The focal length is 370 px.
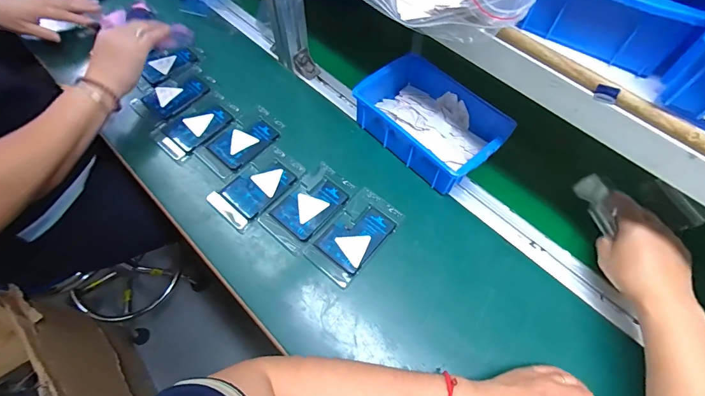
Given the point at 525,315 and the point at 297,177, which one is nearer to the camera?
the point at 525,315

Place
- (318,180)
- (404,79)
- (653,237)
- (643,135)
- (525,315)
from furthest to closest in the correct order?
(404,79), (318,180), (525,315), (653,237), (643,135)

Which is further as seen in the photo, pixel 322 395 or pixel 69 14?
pixel 69 14

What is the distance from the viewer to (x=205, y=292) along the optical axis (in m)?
1.218

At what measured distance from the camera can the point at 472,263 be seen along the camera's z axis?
47.9cm

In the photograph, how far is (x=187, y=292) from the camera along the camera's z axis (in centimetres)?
117.4

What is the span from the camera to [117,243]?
732 millimetres

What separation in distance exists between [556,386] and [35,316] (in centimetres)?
84.3

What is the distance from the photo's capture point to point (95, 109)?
502 millimetres

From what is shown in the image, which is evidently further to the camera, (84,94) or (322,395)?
(84,94)

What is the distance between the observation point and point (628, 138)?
0.356 metres

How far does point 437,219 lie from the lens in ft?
1.681

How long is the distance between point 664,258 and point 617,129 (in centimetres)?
14.8

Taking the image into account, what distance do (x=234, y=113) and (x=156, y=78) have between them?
15.6cm

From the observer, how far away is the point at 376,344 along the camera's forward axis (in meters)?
0.434

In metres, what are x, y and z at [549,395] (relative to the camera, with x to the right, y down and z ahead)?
(0.182, 0.182, 0.348)

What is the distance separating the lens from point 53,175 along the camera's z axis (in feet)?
1.563

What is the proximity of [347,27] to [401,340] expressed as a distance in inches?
20.89

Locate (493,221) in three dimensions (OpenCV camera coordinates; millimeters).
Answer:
(192, 33, 515)

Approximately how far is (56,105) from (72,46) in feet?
0.702

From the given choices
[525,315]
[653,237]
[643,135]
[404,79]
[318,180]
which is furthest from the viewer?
[404,79]

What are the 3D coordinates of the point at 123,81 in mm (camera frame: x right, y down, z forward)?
(-316, -160, 512)

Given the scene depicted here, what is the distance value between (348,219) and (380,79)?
21.5 cm
